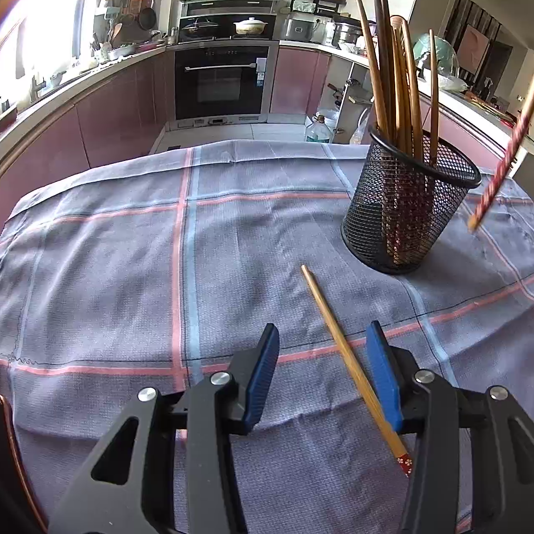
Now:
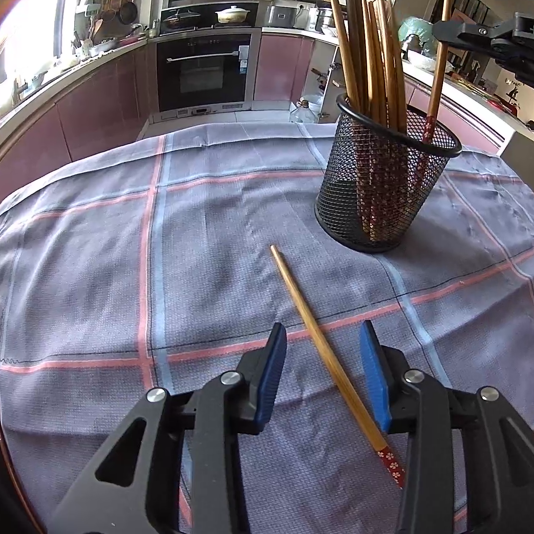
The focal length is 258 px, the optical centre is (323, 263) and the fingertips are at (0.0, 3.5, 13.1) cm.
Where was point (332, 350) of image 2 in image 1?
[359, 365]
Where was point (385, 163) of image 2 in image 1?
[410, 190]
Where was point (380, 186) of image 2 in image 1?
[405, 212]
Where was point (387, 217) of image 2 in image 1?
[410, 242]
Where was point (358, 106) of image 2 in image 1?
[387, 136]
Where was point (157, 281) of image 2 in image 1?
[190, 293]
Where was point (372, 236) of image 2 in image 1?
[396, 258]
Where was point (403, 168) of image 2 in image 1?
[426, 195]
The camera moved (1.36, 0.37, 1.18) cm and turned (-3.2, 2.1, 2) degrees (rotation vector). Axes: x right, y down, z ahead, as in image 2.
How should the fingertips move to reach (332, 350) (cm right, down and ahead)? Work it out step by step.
Same point in image 1: (359, 365)
Lens distortion: too large to triangulate
Depth ~ 14.4 cm
Right of the camera ~ 0.5 cm
Down from the camera ~ 5.1 cm
Offset = (right, down, depth) - fingertips = (0.5, 5.1, 14.4) - (0.0, 3.5, 13.1) = (0.5, 1.6, 1.3) cm
Between the fingers? no
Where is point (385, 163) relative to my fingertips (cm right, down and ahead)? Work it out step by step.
Same point in image 1: (410, 190)
Lens distortion: too large to triangulate
Depth ~ 14.0 cm
Right of the camera ~ 3.7 cm
Down from the camera ~ -5.9 cm
Offset = (right, down, depth) - fingertips = (3.7, -5.9, 14.0) - (0.0, 3.5, 13.1) = (3.7, -9.4, 0.9) cm
Between the fingers? no
